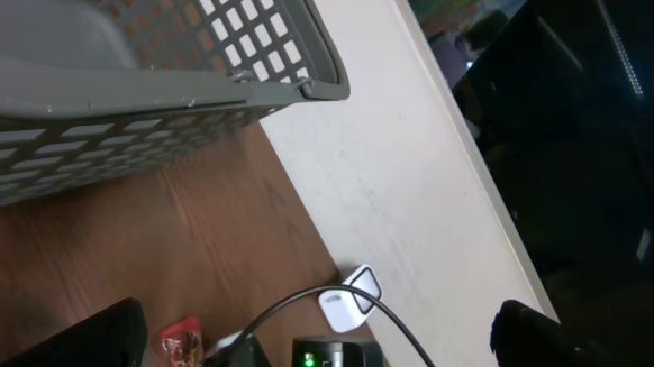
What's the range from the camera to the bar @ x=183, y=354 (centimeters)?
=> Roughly 39.9 centimeters.
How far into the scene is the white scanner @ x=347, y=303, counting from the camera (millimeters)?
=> About 676 millimeters from the camera.
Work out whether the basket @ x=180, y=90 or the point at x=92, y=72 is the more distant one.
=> Farther: the basket @ x=180, y=90
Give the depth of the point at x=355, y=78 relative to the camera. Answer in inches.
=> About 28.5 inches from the camera.
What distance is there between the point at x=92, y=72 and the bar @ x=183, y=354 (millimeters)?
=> Somewhere around 378 millimeters.
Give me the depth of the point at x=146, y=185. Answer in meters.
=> Somewhere near 0.454 meters.
